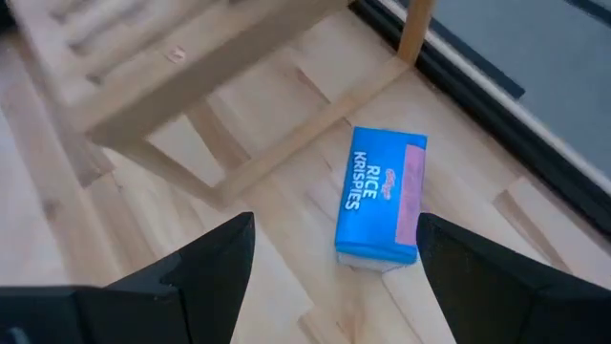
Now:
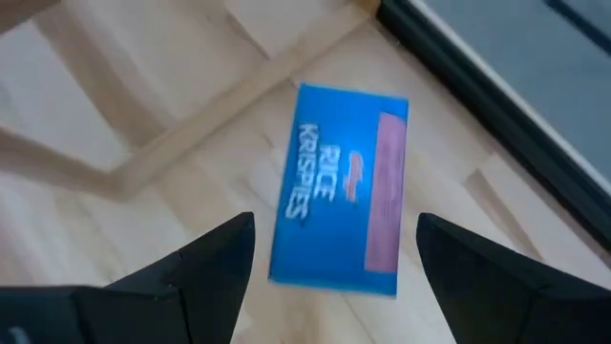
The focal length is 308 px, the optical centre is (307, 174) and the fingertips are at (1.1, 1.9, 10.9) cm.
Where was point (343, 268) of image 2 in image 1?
[379, 242]
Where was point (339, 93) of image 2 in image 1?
[380, 131]
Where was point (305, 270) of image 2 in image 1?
[355, 242]
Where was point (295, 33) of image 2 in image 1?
[350, 82]
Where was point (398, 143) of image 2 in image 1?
[419, 164]
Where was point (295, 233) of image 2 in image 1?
[350, 219]
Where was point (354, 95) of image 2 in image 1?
[389, 133]
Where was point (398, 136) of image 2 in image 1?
[419, 159]
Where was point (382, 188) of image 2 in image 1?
[407, 191]
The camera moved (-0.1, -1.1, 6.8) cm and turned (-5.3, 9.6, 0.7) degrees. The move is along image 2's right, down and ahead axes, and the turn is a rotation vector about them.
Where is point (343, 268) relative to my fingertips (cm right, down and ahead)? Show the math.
Same point in image 1: (379, 242)
Lens distortion: small
Corrected for the turn = (379, 242) rotated by (5.3, -9.6, -0.7) degrees = (326, 211)
Parallax in y = 211 - 268 = -57 px
Pixels from centre = 211 - 174 = 37 px
Depth = (focal length × move down - pixels from centre × move ahead) / parallax = (308 × (-1.1) - 37 × 6.8) / (-57) = (-338.8 - 251.6) / (-57) = -590.4 / (-57) = 10.4 cm
Right of the camera = (x - centre x) × depth / focal length = (343 - 307) × 10.4 / 308 = 1.2 cm
Down from the camera = (y - centre y) × depth / focal length = (268 - 174) × 10.4 / 308 = 3.2 cm
Offset = (right, down, depth) - fingertips = (1.2, 3.2, 10.4) - (1.1, 1.9, 10.9) = (0.1, 1.3, -0.5) cm
If I closed now, would that point be between the fingertips? maybe
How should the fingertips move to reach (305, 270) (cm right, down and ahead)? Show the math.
Same point in image 1: (355, 242)
Lens distortion: small
Corrected for the turn = (355, 242) rotated by (5.3, -9.6, -0.7) degrees = (303, 212)
Parallax in y = 212 - 270 = -58 px
Pixels from centre = 212 - 174 = 38 px
Depth = (focal length × move down - pixels from centre × move ahead) / parallax = (308 × (-1.1) - 38 × 6.8) / (-58) = (-338.8 - 258.4) / (-58) = -597.2 / (-58) = 10.3 cm
Right of the camera = (x - centre x) × depth / focal length = (305 - 307) × 10.3 / 308 = -0.1 cm
Down from the camera = (y - centre y) × depth / focal length = (270 - 174) × 10.3 / 308 = 3.2 cm
Offset = (right, down, depth) - fingertips = (-0.1, 3.2, 10.3) - (1.1, 1.9, 10.9) = (-1.2, 1.3, -0.6) cm
If I closed now, would that point be between the fingertips? maybe
